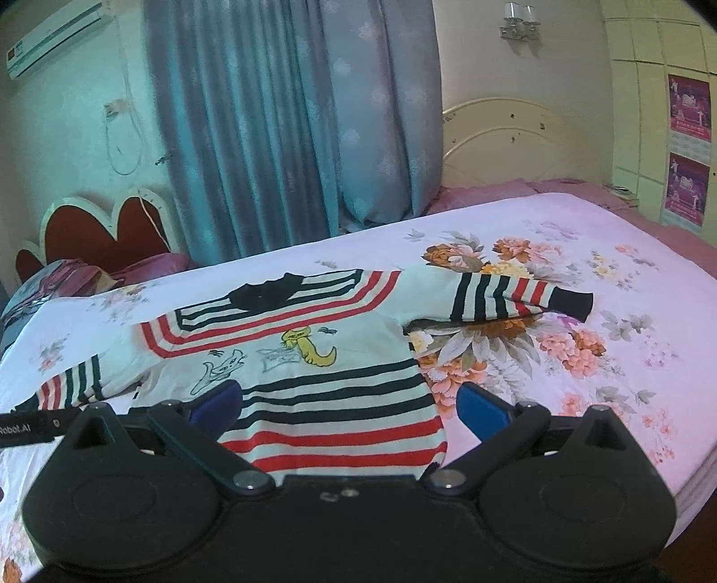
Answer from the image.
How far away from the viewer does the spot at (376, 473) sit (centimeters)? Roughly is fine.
30 centimeters

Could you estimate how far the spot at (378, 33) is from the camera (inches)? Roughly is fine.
49 inches

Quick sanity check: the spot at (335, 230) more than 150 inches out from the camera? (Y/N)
N

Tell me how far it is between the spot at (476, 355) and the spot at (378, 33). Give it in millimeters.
1611 millimeters

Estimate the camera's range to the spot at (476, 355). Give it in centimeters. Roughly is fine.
43 centimeters

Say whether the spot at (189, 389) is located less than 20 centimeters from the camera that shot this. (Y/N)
N

